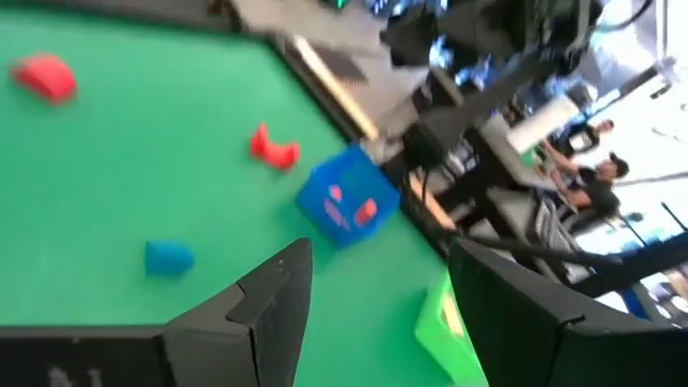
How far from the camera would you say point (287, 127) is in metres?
0.556

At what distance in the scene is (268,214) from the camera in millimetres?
414

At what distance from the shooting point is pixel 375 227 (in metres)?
0.450

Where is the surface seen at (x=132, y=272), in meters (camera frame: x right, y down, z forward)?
(-0.170, 0.060, 0.274)

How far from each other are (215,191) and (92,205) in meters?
0.117

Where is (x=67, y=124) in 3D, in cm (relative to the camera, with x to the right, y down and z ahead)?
(-25.0, -6.5, 30.7)

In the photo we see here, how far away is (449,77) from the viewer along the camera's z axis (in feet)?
3.446

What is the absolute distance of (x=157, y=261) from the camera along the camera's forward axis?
0.280 metres

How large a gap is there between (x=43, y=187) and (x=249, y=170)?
208 mm

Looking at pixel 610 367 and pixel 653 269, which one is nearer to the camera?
pixel 610 367

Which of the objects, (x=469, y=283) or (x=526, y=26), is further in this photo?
(x=526, y=26)

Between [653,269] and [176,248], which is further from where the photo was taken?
[653,269]

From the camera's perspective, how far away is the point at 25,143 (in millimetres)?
274

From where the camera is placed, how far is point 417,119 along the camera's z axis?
0.614 m

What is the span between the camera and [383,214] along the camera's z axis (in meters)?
0.490

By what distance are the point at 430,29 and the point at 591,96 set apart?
2.870ft

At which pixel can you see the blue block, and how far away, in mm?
(168,256), 282 mm

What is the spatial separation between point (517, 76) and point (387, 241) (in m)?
0.364
